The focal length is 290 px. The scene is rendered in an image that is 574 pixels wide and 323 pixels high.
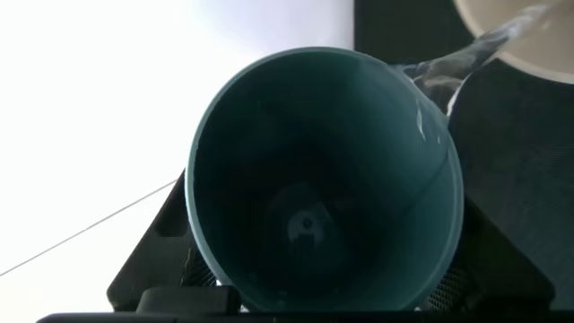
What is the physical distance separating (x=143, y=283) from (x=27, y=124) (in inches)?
17.71

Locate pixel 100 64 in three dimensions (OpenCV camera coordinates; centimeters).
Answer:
(-22.6, -12.0, 35.9)

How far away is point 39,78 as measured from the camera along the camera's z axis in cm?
37.2

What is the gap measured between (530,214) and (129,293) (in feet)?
0.862

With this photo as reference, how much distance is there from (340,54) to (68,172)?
441 millimetres

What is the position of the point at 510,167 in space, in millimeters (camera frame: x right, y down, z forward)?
(168, 5, 210)

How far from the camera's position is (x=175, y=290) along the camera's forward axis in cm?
6.3

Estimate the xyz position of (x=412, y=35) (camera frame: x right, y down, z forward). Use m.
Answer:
(0.115, -0.110, 0.252)

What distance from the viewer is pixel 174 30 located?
34.2 cm

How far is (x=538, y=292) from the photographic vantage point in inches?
2.54

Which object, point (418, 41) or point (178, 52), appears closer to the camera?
point (418, 41)

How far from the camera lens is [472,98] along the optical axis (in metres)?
0.216

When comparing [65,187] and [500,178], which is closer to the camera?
[500,178]

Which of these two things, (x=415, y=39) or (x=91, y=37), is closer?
(x=415, y=39)

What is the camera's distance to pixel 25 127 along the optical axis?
1.269ft

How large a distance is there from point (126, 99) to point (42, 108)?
120mm

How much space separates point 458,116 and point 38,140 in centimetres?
49.8

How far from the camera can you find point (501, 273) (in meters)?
0.069

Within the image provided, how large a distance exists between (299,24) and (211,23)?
0.102 m

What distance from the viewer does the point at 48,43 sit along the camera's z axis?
36.1cm

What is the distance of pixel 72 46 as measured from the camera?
35.9 centimetres
